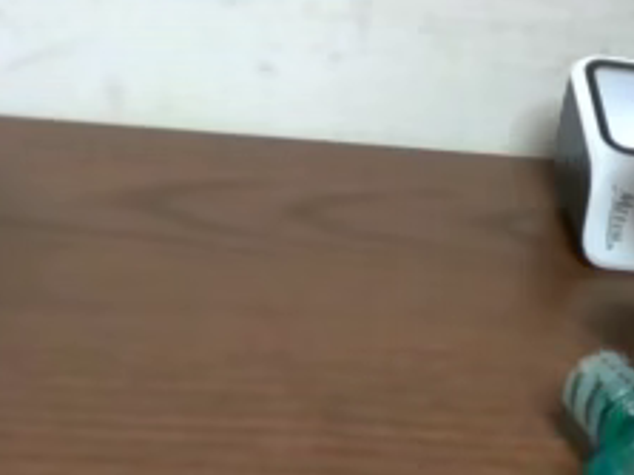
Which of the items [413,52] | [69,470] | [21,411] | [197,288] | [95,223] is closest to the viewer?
[69,470]

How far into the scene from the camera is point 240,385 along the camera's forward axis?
398 millimetres

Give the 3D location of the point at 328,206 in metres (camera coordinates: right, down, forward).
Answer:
(0.009, -0.017, 0.549)

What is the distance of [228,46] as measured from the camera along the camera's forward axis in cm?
59.9

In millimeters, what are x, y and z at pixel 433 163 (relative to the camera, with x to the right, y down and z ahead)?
(79, -49, 617)

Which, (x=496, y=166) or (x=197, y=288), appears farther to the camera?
(x=496, y=166)

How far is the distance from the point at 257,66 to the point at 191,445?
11.97 inches

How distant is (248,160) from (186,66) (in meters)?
0.069

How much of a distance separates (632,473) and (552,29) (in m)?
0.354

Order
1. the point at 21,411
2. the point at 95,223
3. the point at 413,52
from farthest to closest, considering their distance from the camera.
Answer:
1. the point at 413,52
2. the point at 95,223
3. the point at 21,411

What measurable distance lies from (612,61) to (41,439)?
0.378 meters

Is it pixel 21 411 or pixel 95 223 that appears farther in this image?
pixel 95 223

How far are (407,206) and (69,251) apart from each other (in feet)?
0.622

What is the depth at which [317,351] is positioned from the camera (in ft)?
1.388

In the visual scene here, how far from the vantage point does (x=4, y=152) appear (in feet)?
1.876

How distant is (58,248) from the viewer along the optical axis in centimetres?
48.5

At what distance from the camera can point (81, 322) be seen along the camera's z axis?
1.412 feet

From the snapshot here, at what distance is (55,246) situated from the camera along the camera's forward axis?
488 millimetres

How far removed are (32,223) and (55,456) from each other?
178mm

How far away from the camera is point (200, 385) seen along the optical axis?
396 mm

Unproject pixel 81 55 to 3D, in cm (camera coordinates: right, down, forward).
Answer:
(-13.5, -10.7, 60.1)

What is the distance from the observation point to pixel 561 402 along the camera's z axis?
1.306 feet

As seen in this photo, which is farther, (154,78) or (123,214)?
(154,78)
